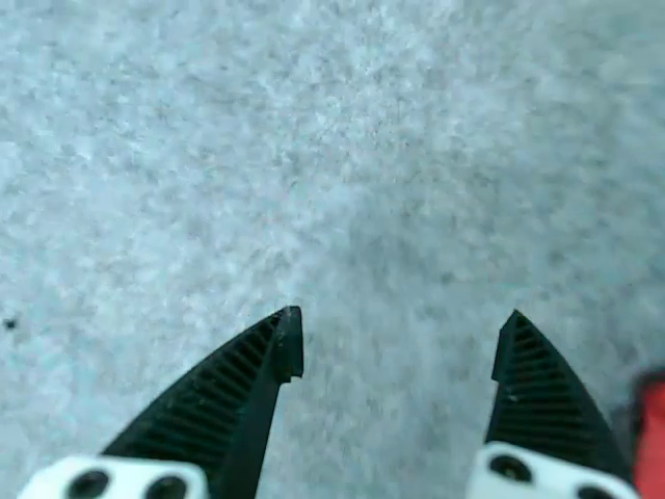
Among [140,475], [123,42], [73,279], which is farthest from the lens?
[73,279]

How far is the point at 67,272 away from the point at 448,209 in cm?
12.4

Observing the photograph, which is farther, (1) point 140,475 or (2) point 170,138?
(2) point 170,138

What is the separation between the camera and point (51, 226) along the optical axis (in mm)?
147

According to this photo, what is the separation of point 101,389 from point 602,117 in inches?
7.37

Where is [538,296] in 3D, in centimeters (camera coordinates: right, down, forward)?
(7.5, 1.8, 16.2)

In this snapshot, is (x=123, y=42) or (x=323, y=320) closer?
(x=123, y=42)

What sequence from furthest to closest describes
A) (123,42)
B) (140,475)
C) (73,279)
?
1. (73,279)
2. (123,42)
3. (140,475)

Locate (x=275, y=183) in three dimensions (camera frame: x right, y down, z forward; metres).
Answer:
(-0.013, -0.018, 0.144)

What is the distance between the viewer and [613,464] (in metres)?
0.08

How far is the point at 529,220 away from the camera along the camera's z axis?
0.15 m

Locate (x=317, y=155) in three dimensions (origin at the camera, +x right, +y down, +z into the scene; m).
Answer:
(-0.001, -0.026, 0.141)

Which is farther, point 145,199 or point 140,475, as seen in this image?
point 145,199

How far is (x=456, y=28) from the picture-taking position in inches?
5.16

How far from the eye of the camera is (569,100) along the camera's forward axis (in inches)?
5.47

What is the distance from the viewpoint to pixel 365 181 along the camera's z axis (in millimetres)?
145

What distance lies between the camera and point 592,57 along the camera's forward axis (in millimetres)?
135

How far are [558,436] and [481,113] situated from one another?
0.300 ft

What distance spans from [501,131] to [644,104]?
43 mm

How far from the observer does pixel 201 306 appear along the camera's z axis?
159mm

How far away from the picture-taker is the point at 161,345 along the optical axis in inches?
6.45

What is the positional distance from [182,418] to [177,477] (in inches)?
0.67

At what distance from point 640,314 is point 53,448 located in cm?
22.1
